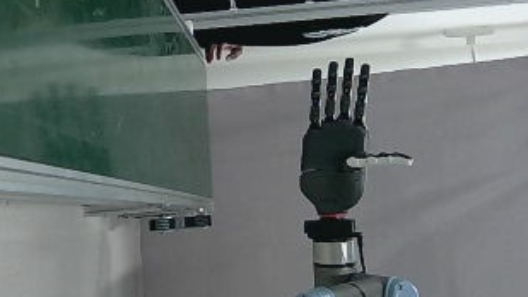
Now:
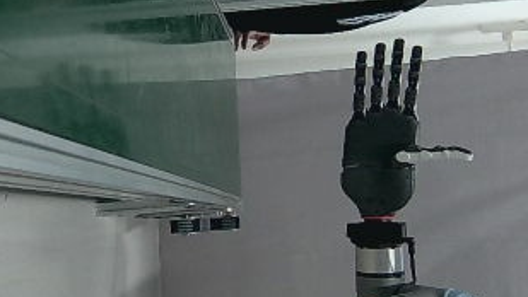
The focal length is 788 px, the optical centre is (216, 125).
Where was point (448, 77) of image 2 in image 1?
[400, 87]
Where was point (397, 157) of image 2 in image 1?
[347, 163]
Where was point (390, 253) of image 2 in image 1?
[342, 246]
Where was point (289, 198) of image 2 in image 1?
[258, 198]
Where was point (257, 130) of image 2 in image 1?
[228, 136]
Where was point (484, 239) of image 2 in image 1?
[432, 233]
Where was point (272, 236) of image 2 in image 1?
[243, 232]
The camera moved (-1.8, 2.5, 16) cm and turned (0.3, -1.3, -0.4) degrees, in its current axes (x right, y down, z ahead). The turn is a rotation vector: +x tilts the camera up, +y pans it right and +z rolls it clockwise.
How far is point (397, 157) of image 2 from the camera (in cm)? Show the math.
Same point in image 1: (347, 163)
Lens distortion: small
With the camera's turn undone = (347, 163) rotated by (-0.3, 1.3, 0.4) degrees = (365, 168)
Shift in x = 365 - 397 = -32 px
Pixels from centre = 365 - 216 = 149 px
Depth = (focal length * move right - pixels from centre * move ahead) / shift = (788 * (-1.8) - 149 * 16) / (-32) = (-1418.4 - 2384) / (-32) = -3802.4 / (-32) = 118.8 cm
